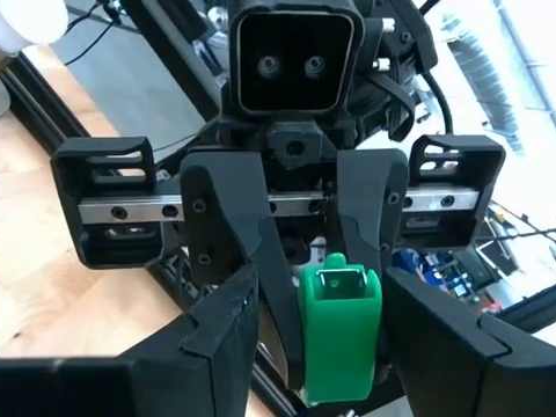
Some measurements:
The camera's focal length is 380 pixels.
<question>depth from camera for the small bright green block</question>
<answer>9.4cm</answer>
<question>how far left or right do the fingers have to go to be in line with the small bright green block</question>
<answer>right 0.4cm</answer>
